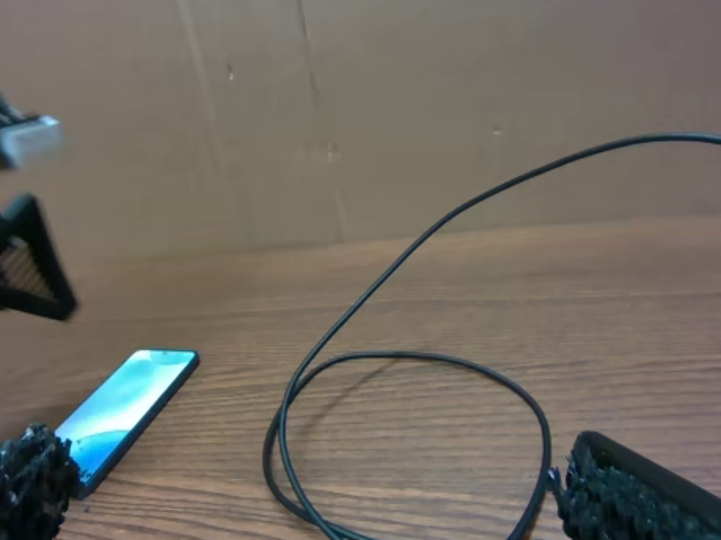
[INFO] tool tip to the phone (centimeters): 35.9
